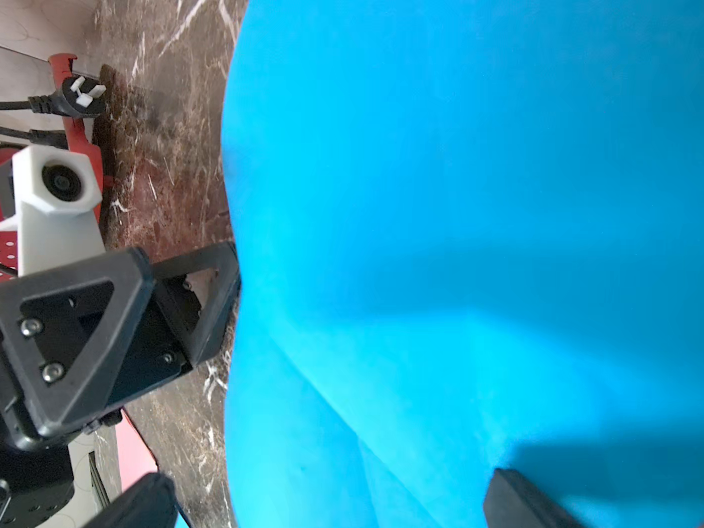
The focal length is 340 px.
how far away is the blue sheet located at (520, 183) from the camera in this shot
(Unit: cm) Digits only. 8.4
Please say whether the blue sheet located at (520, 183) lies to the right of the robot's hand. Yes.
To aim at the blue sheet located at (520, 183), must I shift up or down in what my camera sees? up
